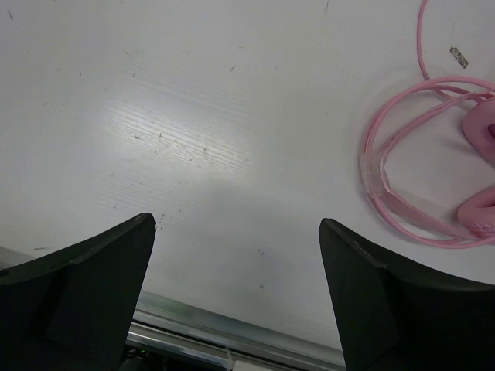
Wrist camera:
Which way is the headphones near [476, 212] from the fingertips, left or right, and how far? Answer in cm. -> Right by 26.7 cm
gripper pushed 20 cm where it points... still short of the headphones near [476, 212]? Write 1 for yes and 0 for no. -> 0
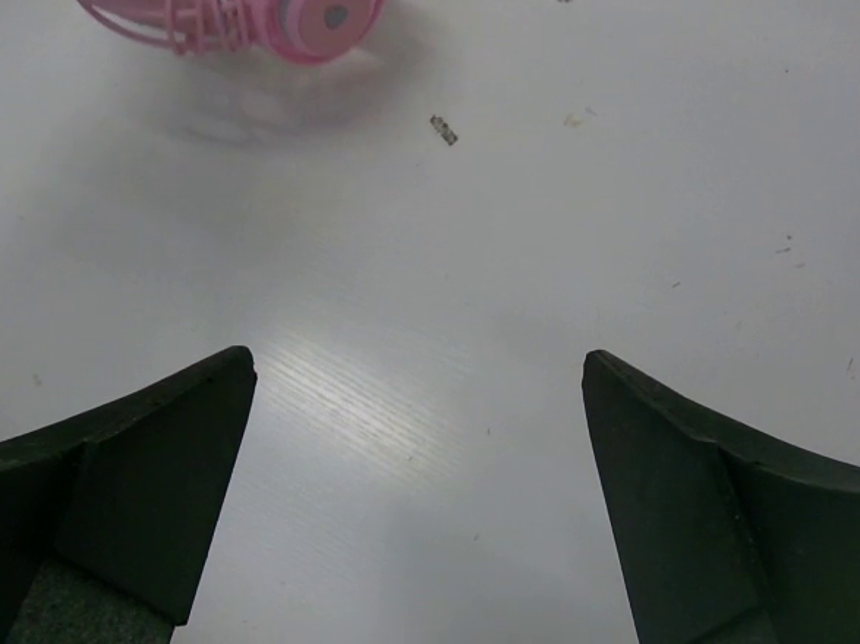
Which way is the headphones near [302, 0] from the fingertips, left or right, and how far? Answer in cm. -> Left by 7.8 cm
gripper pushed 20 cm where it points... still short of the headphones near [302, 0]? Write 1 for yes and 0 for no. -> 1
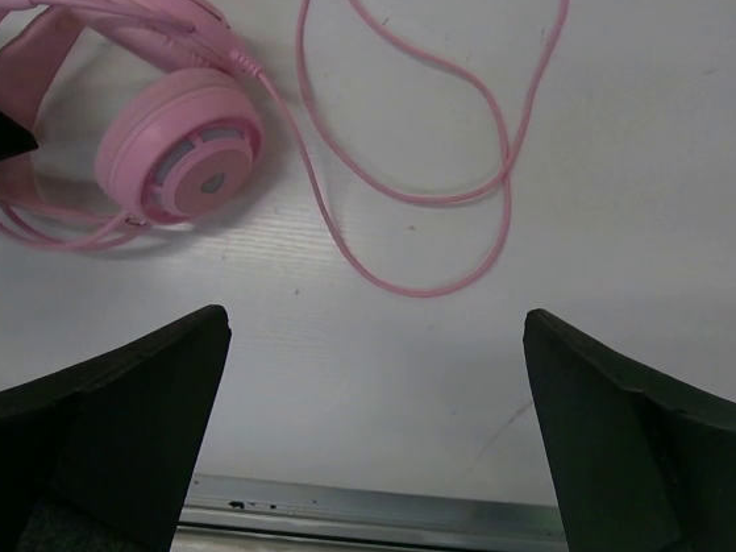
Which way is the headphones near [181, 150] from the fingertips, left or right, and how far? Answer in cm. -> Left by 11.7 cm
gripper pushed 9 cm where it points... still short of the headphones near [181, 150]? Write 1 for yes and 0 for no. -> 1
